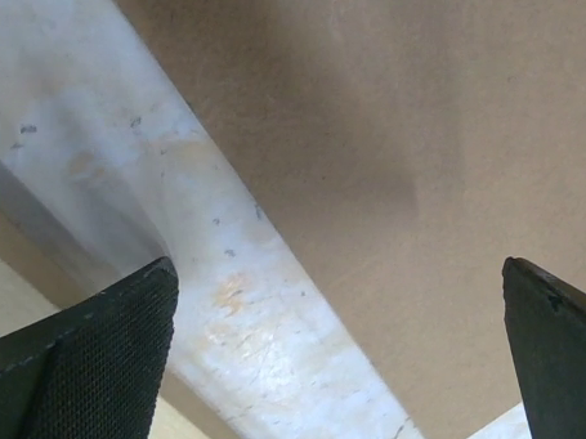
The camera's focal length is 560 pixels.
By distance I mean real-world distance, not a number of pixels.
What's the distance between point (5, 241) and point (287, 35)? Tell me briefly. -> distance from point (5, 241) to point (287, 35) is roughly 80 mm
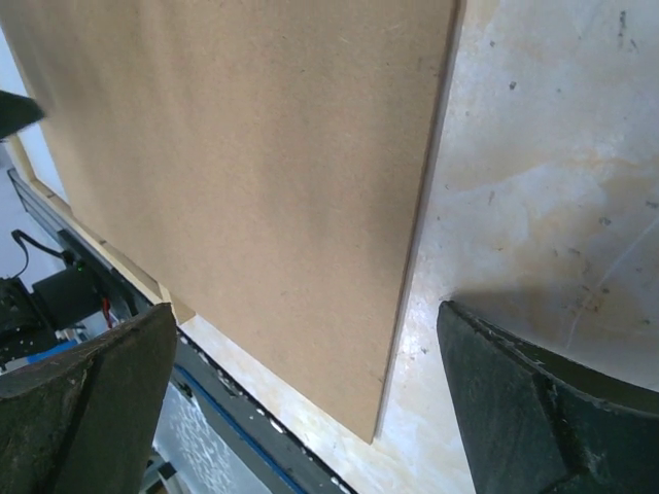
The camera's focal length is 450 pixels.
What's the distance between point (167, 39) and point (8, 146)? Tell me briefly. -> distance from point (167, 39) to point (8, 146) is roughly 509 mm
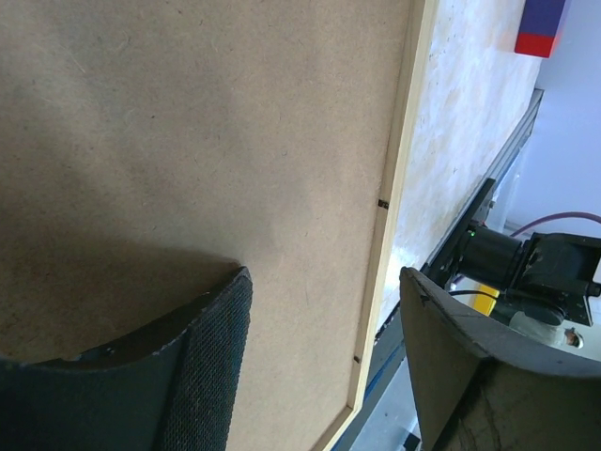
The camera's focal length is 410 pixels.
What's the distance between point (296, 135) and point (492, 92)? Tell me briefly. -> distance from point (296, 135) to point (492, 92) is roughly 301 mm
